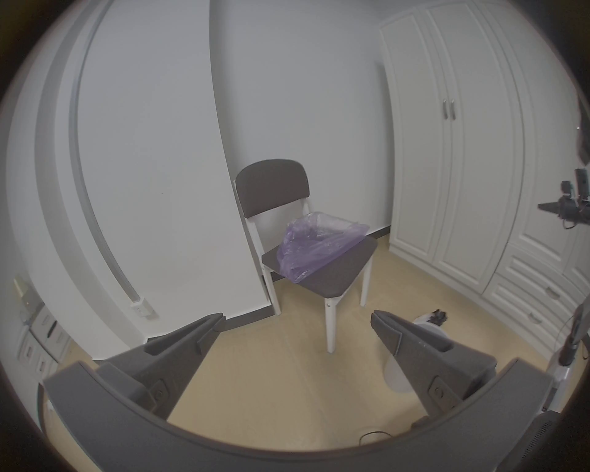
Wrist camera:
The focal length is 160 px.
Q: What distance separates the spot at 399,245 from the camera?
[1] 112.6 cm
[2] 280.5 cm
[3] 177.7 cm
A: 1
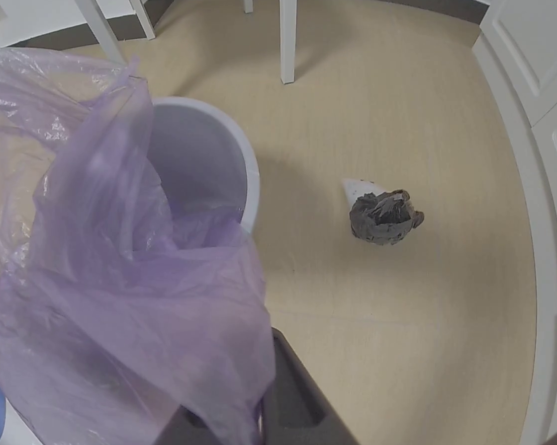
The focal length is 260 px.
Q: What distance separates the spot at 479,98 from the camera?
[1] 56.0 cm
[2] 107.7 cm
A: 1
